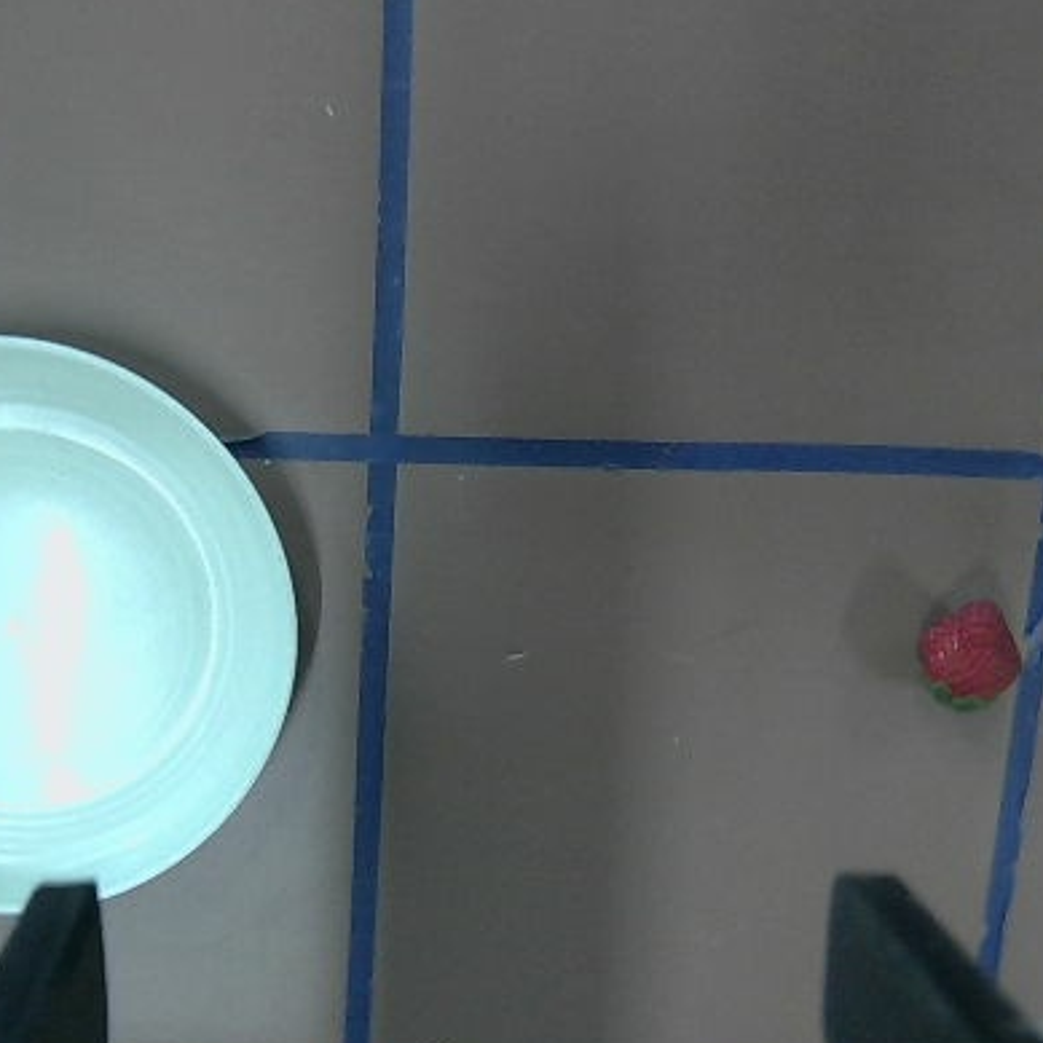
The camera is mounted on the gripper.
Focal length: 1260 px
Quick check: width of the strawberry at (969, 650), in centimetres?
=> 3.1 centimetres
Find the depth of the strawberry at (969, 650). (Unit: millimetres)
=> 430 millimetres
